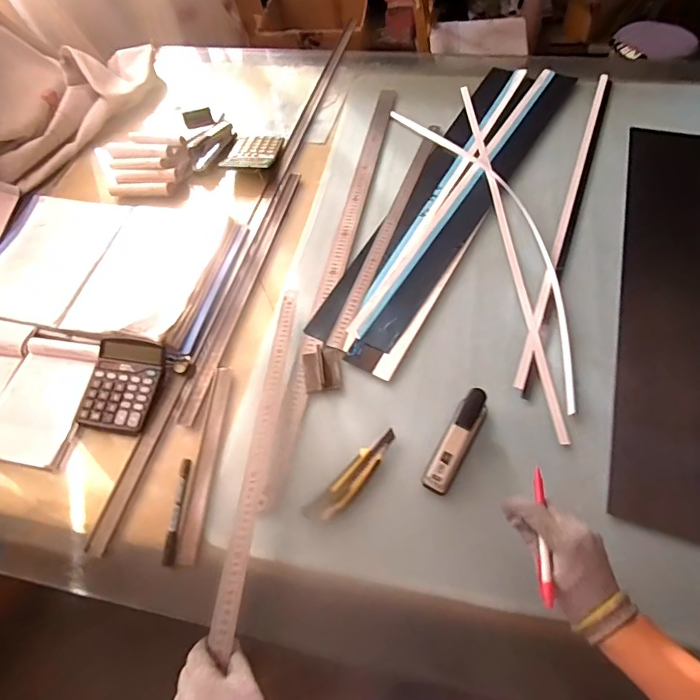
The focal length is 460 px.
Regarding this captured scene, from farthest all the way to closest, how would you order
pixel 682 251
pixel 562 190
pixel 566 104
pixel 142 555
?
pixel 566 104 → pixel 562 190 → pixel 682 251 → pixel 142 555

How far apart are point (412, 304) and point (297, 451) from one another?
31.1 centimetres

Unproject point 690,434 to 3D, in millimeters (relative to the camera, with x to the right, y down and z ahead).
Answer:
(512, 127, 700)

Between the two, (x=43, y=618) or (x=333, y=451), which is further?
(x=43, y=618)

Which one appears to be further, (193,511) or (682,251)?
(682,251)

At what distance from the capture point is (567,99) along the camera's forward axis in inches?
39.99

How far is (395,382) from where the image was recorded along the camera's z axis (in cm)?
72.5

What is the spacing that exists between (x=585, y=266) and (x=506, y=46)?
1370 millimetres

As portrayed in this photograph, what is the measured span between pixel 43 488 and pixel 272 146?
0.783m

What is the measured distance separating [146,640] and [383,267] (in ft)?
3.666

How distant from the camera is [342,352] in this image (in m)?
0.751

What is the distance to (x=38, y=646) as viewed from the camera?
1.093m

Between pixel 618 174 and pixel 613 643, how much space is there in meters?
0.820

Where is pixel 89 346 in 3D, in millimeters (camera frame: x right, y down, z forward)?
(-434, -6, 770)

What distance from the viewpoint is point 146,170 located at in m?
0.948

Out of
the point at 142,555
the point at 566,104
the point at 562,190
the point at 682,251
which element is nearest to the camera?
the point at 142,555

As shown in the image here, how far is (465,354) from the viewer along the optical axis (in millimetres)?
733

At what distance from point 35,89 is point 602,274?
127.2 centimetres

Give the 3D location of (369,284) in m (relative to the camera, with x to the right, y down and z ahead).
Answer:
(0.034, -0.116, 0.817)

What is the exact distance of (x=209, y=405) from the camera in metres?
0.721

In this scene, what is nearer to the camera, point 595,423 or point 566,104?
point 595,423

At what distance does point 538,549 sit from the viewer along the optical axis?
468mm

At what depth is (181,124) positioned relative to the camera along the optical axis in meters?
1.057
